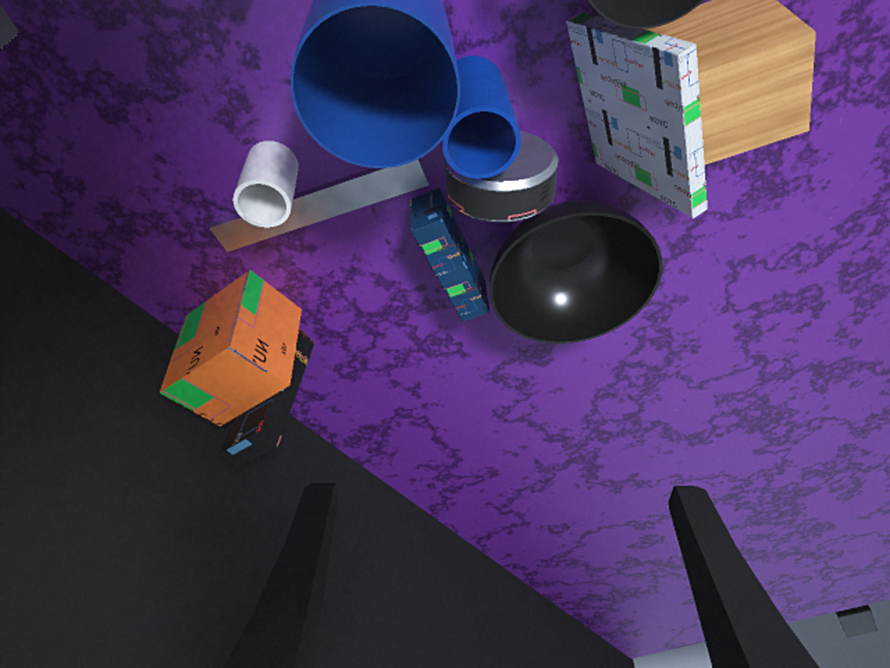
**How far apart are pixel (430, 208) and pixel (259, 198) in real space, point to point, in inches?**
5.5 inches

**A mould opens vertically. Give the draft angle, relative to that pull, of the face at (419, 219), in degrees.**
0°

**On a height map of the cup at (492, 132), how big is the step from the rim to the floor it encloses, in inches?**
3.1 inches

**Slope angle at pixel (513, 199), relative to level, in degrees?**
6°

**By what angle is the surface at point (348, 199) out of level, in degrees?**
0°

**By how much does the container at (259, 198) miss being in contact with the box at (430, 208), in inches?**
3.8 inches

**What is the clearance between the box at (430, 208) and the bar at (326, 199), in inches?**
0.4 inches

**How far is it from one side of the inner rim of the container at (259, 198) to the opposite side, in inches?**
1.4 inches

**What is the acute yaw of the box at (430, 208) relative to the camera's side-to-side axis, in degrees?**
67°

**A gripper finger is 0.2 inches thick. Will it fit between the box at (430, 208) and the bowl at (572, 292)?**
yes

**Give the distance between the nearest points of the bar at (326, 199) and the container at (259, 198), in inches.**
0.4 inches

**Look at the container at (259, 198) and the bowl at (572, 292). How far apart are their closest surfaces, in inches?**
6.7 inches

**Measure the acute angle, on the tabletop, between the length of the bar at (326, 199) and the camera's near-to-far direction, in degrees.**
74°

